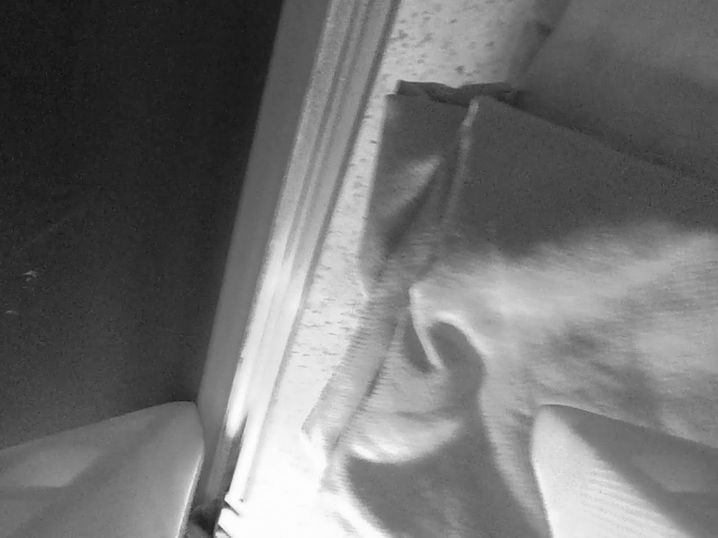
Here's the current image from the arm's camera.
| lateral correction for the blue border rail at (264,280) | left |
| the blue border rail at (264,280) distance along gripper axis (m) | 0.163 |
